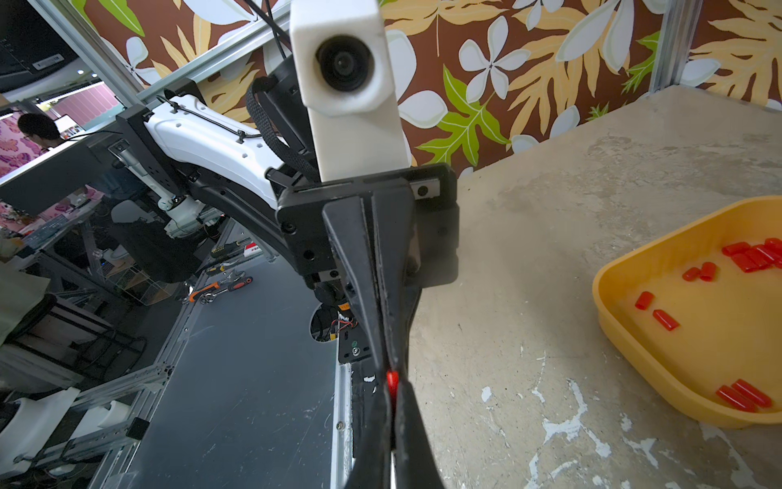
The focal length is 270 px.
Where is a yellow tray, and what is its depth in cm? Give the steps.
Location: (613, 330)
Endpoints: (687, 225), (687, 415)
Span in the image = 415 - 225 = 190 px
Physical span ≈ 19.3 cm
Depth = focal length × physical span / span in the image = 270 × 19.3 / 190 = 27.4 cm
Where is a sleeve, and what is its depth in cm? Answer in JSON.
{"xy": [392, 379], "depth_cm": 9.1}
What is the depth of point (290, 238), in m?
0.152
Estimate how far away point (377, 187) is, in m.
0.143
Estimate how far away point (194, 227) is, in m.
1.172
